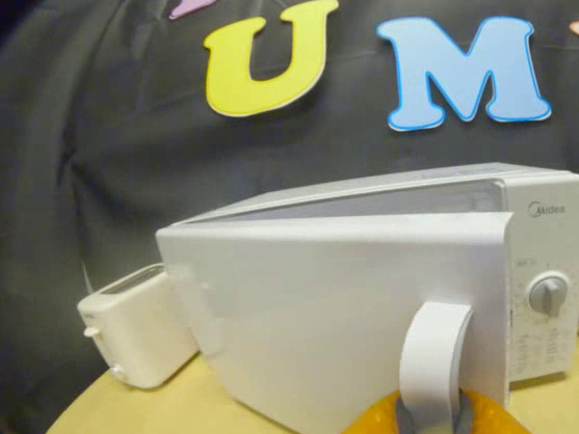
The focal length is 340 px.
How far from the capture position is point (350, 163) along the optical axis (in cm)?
69.1

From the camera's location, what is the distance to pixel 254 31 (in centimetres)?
71.4

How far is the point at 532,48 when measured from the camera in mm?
532

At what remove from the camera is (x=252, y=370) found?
0.910ft

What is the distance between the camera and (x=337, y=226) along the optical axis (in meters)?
0.16

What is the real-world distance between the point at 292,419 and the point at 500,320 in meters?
0.25

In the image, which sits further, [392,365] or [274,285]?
[274,285]

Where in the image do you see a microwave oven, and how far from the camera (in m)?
(542, 277), 0.232 m

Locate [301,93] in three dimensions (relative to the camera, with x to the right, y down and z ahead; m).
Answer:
(0.006, -0.300, 0.687)

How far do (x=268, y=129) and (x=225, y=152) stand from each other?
0.377 ft

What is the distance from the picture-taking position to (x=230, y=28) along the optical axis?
2.412ft

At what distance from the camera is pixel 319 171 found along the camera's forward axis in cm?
70.9

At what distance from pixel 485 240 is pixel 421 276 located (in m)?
0.03

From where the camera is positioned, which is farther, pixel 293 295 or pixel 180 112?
pixel 180 112

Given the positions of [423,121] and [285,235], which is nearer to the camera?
[285,235]

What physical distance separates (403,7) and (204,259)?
75.0 centimetres

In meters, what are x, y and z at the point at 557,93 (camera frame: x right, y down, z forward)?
(0.557, -0.347, 0.521)

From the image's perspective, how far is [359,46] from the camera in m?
0.65

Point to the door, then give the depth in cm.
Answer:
[350, 308], 16.0 cm
